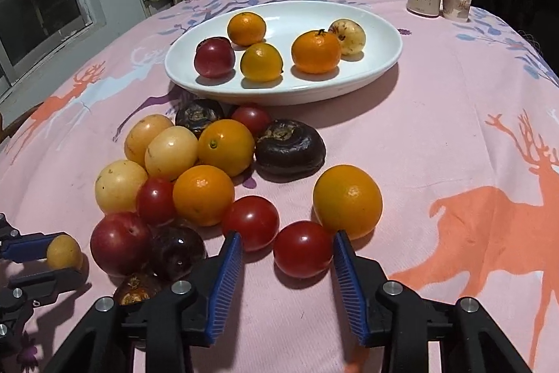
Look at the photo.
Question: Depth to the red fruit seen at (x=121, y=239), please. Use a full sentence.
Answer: The camera is separated from the red fruit seen at (x=121, y=239) by 0.12 meters.

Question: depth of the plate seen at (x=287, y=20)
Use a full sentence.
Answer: Along the camera's viewing axis, the plate seen at (x=287, y=20) is 0.34 meters out.

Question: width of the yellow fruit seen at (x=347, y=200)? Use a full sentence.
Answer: Side to side, the width of the yellow fruit seen at (x=347, y=200) is about 0.04 meters.

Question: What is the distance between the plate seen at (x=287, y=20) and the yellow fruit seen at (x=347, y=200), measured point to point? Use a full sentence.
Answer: The segment joining the plate seen at (x=287, y=20) and the yellow fruit seen at (x=347, y=200) has a length of 0.31 meters.

